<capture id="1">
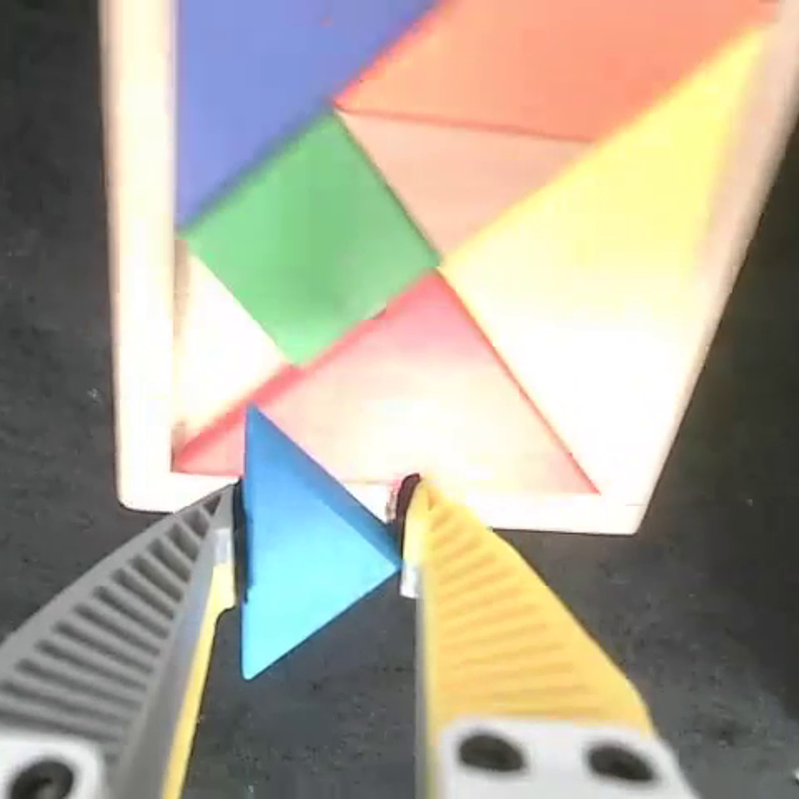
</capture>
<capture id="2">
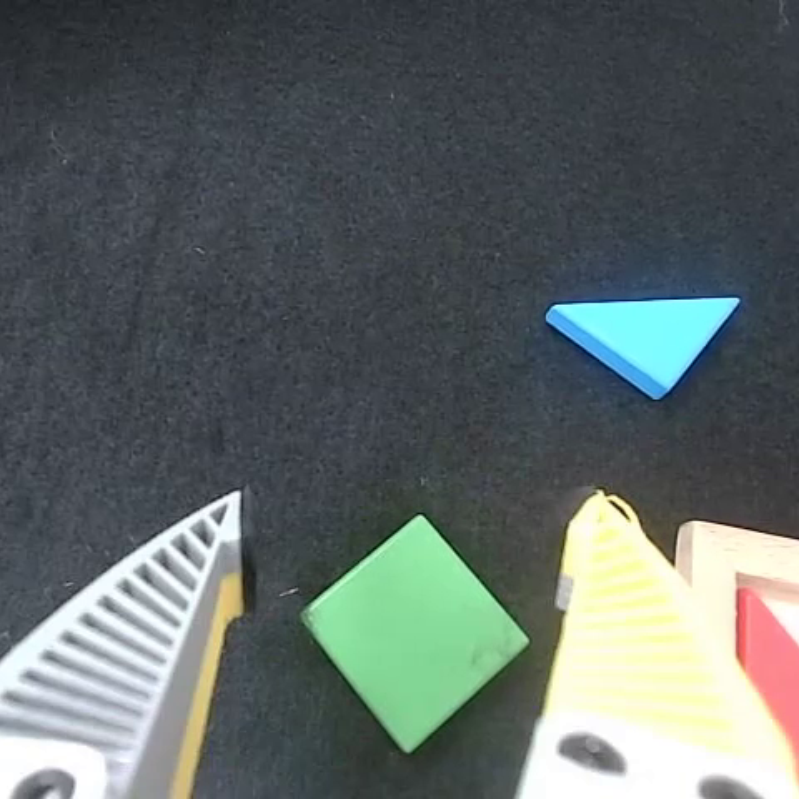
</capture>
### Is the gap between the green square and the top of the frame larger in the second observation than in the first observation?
yes

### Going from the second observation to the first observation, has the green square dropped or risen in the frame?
risen

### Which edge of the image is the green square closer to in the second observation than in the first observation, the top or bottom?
bottom

